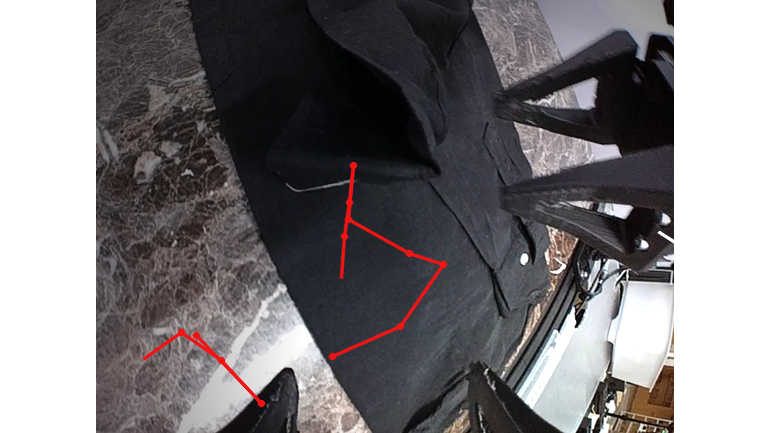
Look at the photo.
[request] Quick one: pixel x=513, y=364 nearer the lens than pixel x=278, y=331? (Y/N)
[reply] N.
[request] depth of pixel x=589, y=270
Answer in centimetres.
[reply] Relative to the camera, pixel x=589, y=270 sits at a depth of 41.8 cm.
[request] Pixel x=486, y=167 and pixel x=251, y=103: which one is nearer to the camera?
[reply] Comparing pixel x=486, y=167 with pixel x=251, y=103, the nearer to the camera is pixel x=251, y=103.
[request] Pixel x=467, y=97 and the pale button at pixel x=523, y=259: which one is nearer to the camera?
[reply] For pixel x=467, y=97 versus the pale button at pixel x=523, y=259, closer to the camera is pixel x=467, y=97.
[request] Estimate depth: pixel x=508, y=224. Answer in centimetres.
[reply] In camera coordinates, pixel x=508, y=224 has a depth of 27.4 cm.
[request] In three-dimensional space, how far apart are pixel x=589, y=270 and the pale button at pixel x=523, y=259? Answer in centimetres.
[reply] The Euclidean distance from pixel x=589, y=270 to the pale button at pixel x=523, y=259 measures 24.0 cm.
